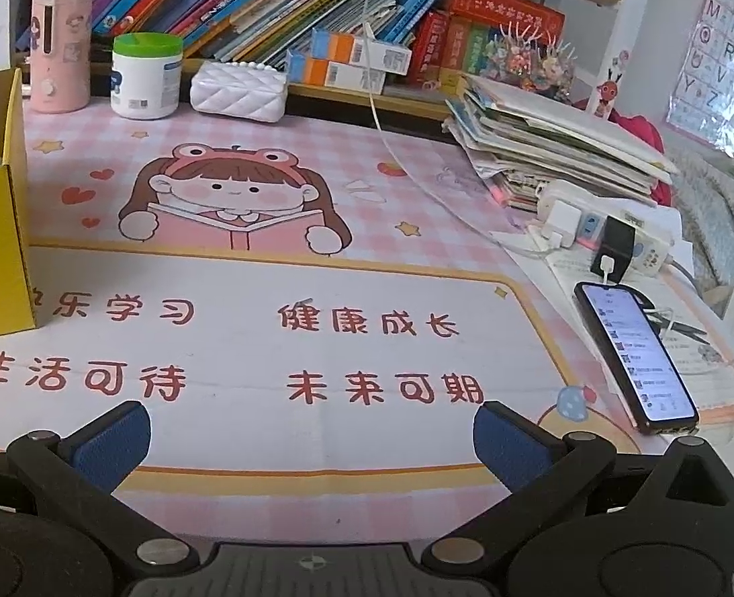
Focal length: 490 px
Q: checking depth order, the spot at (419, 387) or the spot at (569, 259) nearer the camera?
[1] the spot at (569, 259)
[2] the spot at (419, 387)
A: 2
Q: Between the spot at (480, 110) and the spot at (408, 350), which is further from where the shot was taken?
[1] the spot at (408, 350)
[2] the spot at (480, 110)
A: 2
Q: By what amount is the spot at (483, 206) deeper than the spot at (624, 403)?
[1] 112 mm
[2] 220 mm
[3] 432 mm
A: 2
